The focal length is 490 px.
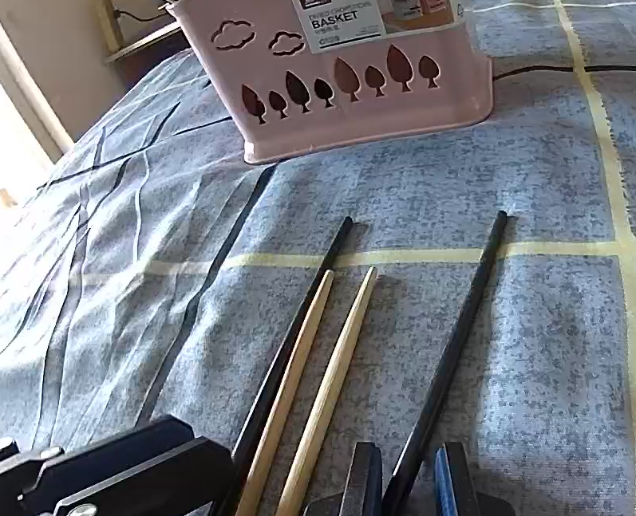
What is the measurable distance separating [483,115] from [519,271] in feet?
0.368

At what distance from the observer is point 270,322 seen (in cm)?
18.3

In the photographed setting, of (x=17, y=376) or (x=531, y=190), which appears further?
(x=17, y=376)

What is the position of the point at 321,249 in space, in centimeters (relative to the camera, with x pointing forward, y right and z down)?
(20.4, 0.2, -0.4)

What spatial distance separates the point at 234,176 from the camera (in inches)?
10.99

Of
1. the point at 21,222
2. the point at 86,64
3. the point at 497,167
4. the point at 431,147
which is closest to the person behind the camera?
the point at 497,167

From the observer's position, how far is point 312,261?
0.200m

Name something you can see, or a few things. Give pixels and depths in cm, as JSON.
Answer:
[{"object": "pink utensil basket", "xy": [350, 56], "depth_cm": 23.3}]

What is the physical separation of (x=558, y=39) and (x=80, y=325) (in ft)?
1.105

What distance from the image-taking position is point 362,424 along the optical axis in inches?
5.36

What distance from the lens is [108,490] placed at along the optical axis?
10.8 cm

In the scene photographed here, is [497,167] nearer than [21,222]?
Yes

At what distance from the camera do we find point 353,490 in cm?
9.4

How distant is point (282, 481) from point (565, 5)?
1.307 ft

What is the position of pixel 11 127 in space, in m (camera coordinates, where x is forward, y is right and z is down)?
(1.339, -1.010, -0.459)

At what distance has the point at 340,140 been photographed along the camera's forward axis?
26.5 centimetres

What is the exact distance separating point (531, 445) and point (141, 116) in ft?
1.623

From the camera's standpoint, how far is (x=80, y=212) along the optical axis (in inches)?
14.18
